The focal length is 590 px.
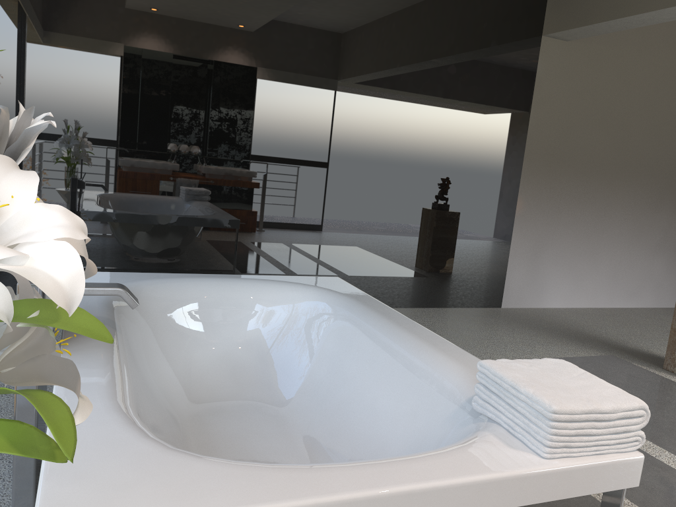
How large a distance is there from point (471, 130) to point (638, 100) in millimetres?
1820

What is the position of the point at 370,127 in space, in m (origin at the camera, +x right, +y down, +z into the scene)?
(0.24, -0.90, 4.38)

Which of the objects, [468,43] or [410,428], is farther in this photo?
[468,43]

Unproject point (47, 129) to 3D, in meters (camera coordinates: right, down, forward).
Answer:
(-1.77, -0.72, 3.57)

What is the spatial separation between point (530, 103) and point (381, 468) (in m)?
4.30

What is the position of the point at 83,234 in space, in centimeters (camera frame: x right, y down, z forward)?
(-28, -1, 64)

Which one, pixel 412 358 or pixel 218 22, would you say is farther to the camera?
pixel 218 22

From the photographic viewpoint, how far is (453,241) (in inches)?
191

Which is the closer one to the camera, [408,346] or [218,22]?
[408,346]

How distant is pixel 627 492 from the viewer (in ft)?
7.29

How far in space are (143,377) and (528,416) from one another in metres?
1.48

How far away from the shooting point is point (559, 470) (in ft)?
4.30

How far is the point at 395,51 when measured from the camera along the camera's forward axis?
4344mm

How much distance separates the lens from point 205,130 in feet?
12.9

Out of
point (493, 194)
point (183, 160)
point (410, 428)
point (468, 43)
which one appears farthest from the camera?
point (493, 194)

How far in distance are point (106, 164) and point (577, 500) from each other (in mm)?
3188

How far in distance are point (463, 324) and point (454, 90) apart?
183cm

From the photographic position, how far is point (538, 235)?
5.17 metres

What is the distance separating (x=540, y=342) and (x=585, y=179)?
187 centimetres

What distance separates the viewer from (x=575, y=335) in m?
4.47

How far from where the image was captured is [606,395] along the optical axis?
1439 mm

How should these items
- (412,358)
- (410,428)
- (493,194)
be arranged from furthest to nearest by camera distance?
(493,194)
(412,358)
(410,428)

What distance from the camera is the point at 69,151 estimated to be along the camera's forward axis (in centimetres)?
363
